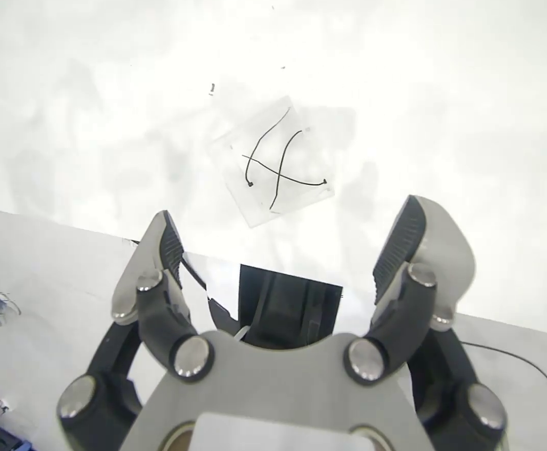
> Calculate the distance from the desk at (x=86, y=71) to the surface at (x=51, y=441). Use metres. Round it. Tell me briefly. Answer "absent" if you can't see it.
Straight line: 4.73 metres.
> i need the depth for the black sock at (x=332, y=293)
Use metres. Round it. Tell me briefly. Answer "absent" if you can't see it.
absent
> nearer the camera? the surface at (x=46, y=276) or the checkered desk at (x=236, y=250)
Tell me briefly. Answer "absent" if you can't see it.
absent
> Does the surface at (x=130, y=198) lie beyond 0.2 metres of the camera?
yes
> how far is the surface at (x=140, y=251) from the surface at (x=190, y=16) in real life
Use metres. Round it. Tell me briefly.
Best guess: 0.24 metres.
